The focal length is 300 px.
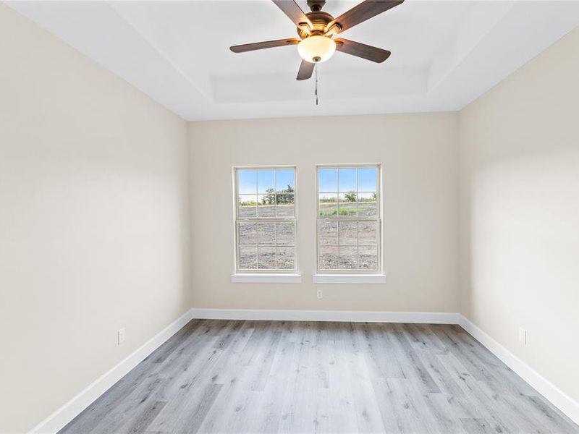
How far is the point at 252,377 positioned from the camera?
262cm

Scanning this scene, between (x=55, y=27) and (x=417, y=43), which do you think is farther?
(x=417, y=43)

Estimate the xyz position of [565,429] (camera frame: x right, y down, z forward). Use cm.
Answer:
(183, 141, 194)

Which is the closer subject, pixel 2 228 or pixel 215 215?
pixel 2 228

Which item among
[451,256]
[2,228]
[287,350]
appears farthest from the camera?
[451,256]

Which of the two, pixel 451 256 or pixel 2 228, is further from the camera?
pixel 451 256

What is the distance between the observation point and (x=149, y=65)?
8.24 feet

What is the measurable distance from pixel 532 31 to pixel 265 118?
275 centimetres

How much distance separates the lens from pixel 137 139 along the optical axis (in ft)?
9.72

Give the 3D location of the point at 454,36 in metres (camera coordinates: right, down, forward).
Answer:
(1.41, -1.54, 2.53)

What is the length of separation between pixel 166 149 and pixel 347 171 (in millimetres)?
2259

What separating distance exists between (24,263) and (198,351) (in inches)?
72.4

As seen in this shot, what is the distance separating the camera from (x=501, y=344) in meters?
2.84

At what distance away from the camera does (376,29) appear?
2476 mm

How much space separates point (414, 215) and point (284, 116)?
209cm

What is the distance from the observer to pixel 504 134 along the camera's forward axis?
278 cm

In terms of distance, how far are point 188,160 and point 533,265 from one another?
3925 mm

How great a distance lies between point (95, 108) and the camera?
2422 mm

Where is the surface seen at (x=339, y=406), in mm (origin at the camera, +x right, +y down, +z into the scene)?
(374, 1405, 2213)

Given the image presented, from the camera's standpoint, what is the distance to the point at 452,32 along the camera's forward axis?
2495 millimetres

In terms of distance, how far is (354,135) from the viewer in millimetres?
3821

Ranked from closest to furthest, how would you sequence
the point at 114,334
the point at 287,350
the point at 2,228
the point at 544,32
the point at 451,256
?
the point at 2,228 < the point at 544,32 < the point at 114,334 < the point at 287,350 < the point at 451,256

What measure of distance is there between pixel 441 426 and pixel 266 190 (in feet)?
10.1
